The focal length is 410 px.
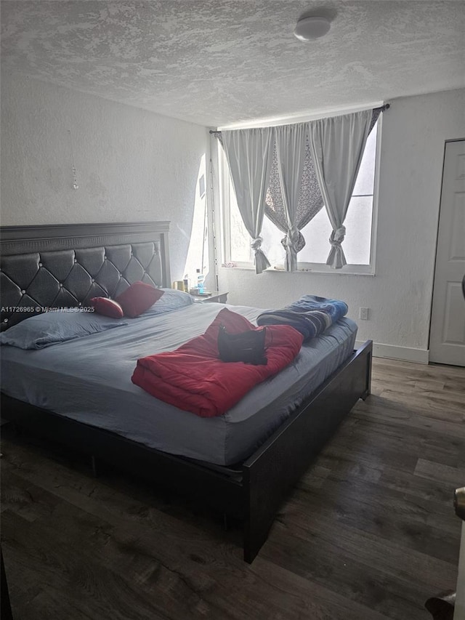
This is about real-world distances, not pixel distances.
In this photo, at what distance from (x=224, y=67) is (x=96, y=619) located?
3.16 meters

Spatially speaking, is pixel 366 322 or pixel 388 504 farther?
pixel 366 322

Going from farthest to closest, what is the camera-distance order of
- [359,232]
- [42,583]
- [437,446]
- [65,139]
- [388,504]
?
[359,232] > [65,139] > [437,446] > [388,504] > [42,583]

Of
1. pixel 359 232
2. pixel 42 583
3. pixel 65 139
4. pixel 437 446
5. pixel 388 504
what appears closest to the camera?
pixel 42 583

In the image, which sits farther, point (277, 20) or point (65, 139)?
point (65, 139)

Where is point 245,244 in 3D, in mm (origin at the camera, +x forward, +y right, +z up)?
(5102, 158, 811)

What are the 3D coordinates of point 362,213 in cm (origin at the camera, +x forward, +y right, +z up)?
(426, 135, 100)

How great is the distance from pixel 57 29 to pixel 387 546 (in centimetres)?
308

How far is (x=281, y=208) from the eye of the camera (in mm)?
4645

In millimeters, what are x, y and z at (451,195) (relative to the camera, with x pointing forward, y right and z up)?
(3750, 1996, 1039)

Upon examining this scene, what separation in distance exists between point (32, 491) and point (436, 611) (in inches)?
79.8

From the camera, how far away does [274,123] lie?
4562 millimetres

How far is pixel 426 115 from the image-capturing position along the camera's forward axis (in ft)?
12.2

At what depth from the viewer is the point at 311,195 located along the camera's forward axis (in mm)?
4430

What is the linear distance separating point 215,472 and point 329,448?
1.10m

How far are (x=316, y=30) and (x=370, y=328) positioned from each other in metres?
2.91

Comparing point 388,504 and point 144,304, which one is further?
point 144,304

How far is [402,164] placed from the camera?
3.92m

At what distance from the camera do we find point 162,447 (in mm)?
1955

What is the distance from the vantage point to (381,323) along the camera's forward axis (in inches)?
169

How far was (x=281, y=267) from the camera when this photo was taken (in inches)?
191

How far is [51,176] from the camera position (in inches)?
124

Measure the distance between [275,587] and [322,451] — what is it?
1051mm
